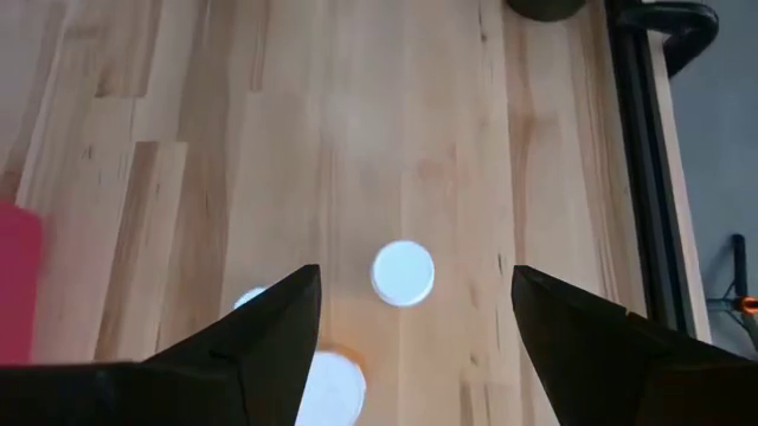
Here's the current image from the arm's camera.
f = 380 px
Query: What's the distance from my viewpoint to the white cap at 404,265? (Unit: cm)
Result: 22.1 cm
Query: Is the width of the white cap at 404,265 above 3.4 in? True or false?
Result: false
